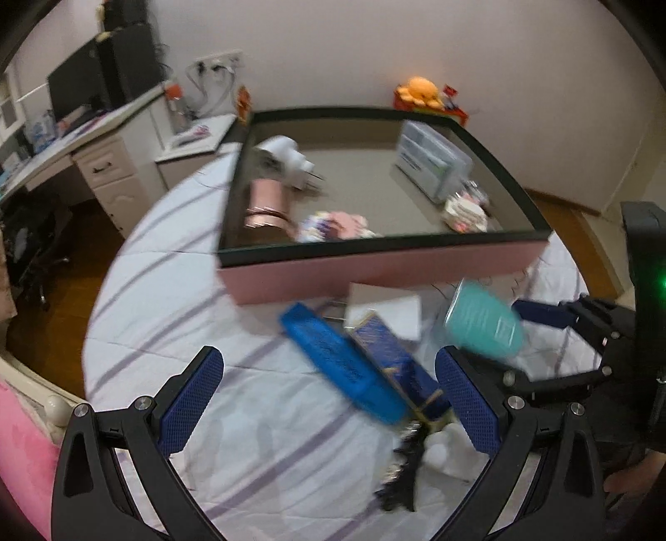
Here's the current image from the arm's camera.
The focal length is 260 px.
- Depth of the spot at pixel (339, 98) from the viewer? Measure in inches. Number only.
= 41.5
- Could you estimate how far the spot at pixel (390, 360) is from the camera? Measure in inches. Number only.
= 5.3
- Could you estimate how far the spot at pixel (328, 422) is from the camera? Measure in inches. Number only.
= 5.5
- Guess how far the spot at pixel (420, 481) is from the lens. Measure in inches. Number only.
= 4.5
